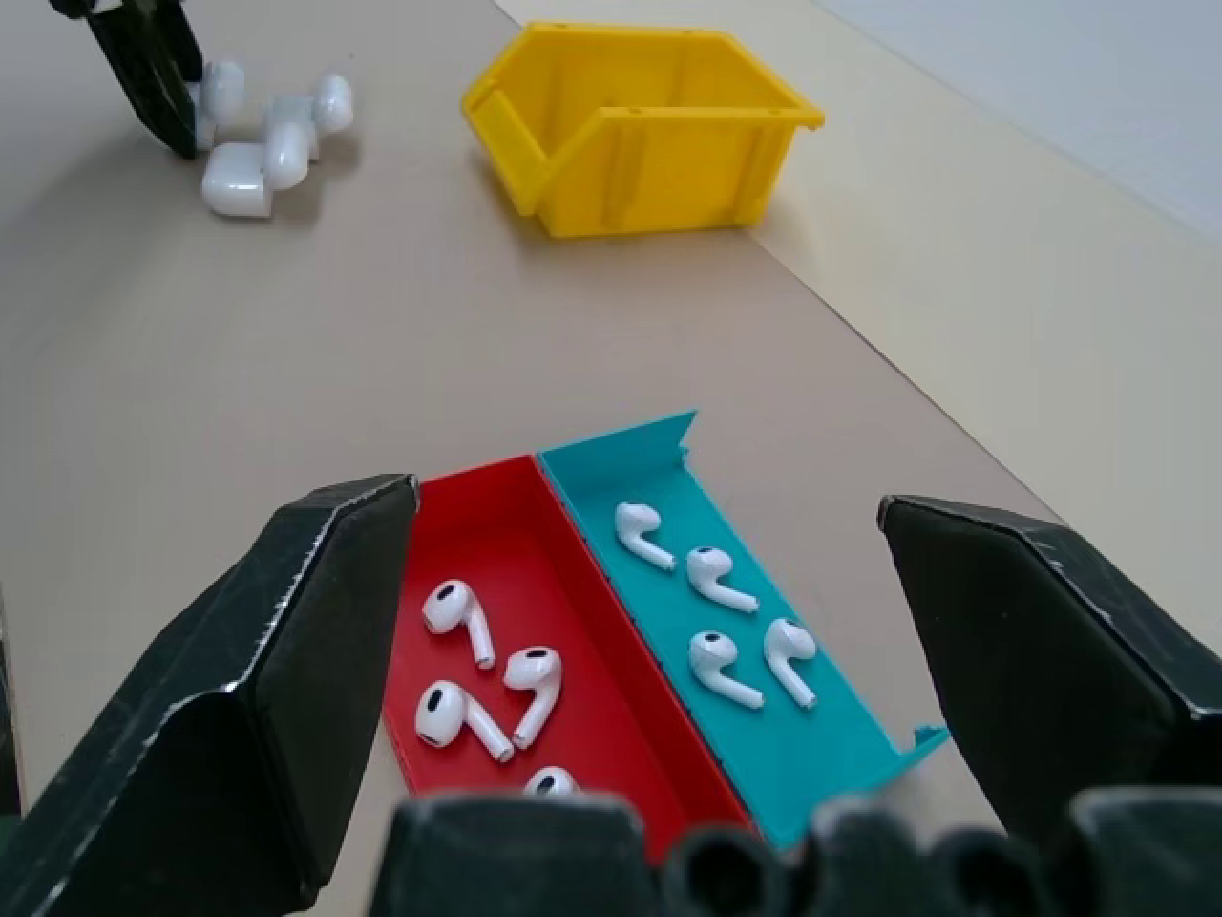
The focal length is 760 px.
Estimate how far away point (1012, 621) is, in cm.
7.3
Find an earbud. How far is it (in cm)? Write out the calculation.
Location: (711, 650)
Endpoints: (700, 633), (738, 702)
Size in the image = sqrt((738 - 700)^2 + (702 - 633)^2) = 79 px
Physical size: about 2.6 cm
Distance = focal length * physical size / size in the image = 760 * 2.6 / 79 = 25.0 cm
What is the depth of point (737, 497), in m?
0.316
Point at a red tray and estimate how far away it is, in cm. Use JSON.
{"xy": [493, 530], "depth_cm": 28.2}
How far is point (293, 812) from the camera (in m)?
0.062
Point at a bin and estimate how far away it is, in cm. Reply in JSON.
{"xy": [617, 132], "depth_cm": 38.4}
